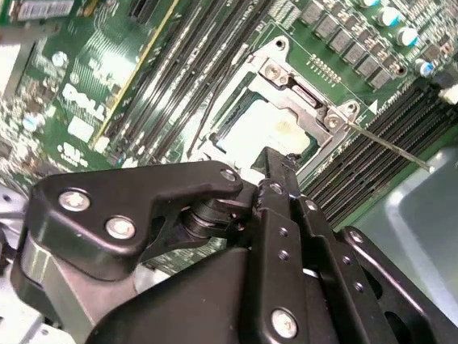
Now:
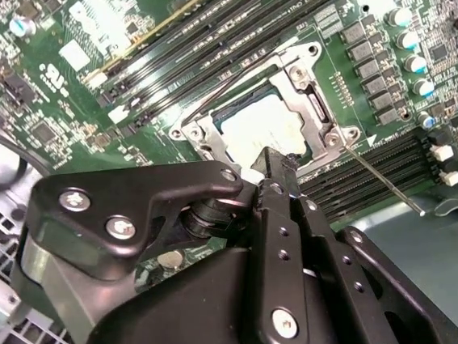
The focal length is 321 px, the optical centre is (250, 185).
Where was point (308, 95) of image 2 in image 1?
[292, 88]
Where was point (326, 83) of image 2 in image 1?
[306, 70]
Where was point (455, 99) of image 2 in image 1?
[449, 34]
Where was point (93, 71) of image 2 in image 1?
[96, 137]
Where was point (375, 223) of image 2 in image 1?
[413, 188]
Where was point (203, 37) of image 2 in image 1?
[176, 73]
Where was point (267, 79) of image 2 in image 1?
[247, 88]
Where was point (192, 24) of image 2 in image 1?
[164, 65]
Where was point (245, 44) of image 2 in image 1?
[216, 63]
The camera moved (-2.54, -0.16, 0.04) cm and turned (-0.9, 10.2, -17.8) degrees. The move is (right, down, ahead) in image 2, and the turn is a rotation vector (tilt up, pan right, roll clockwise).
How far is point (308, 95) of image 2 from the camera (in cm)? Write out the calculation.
Match in image 1: (292, 88)
Lens distortion: small
Without the rotation = (292, 88) rotated by (0.9, -10.2, 17.8) degrees = (264, 93)
Parallax in x = 264 - 308 = -44 px
Pixels from centre = 264 - 250 = 14 px
Depth = (focal length × move right - pixels from centre × move ahead) / parallax = (321 × (-2.54) - 14 × 0.04) / (-44) = (-815.34 - 0.56) / (-44) = -815.9 / (-44) = 18.5 cm
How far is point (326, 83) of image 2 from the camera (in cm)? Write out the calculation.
Match in image 1: (306, 70)
Lens distortion: small
Without the rotation = (306, 70) rotated by (0.9, -10.2, 17.8) degrees = (282, 81)
Parallax in x = 282 - 326 = -44 px
Pixels from centre = 282 - 250 = 32 px
Depth = (focal length × move right - pixels from centre × move ahead) / parallax = (321 × (-2.54) - 32 × 0.04) / (-44) = (-815.34 - 1.28) / (-44) = -816.62 / (-44) = 18.6 cm
